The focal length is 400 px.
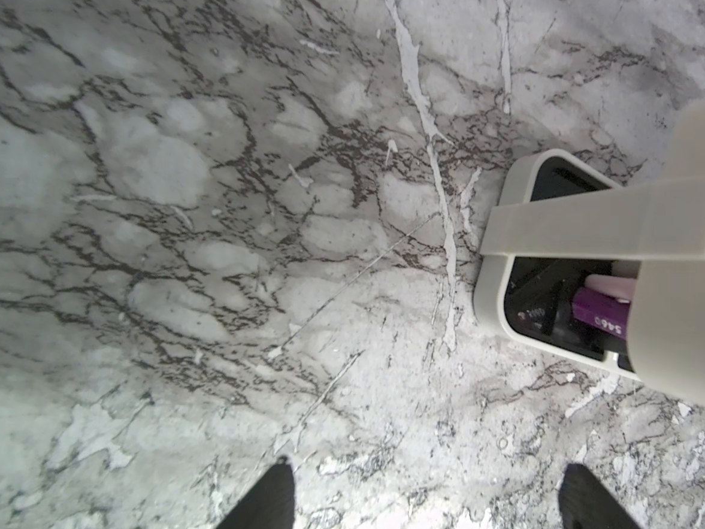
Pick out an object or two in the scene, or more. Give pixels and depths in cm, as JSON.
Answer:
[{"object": "purple handle", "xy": [596, 315], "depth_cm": 15.2}]

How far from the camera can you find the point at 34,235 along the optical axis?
13.3 centimetres

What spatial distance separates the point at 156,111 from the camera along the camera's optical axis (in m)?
0.139

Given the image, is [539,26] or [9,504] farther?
[539,26]

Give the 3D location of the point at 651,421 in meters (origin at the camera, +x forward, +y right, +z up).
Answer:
(0.200, 0.166, -0.082)

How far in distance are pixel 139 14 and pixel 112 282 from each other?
7.8 cm

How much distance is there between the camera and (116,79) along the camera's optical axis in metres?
0.136

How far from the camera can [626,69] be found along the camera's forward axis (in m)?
0.188

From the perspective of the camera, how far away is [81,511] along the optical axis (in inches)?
5.44

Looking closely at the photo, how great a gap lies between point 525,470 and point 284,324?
130 millimetres

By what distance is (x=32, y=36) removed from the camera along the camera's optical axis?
5.16 inches

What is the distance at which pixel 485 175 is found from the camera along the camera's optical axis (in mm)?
169

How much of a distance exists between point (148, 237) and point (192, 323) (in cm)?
2.9

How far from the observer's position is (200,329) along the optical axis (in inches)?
5.69

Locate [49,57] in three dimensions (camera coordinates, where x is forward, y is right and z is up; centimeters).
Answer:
(13.2, -8.5, 5.6)

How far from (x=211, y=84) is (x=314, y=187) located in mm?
45

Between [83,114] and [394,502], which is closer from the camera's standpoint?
[83,114]
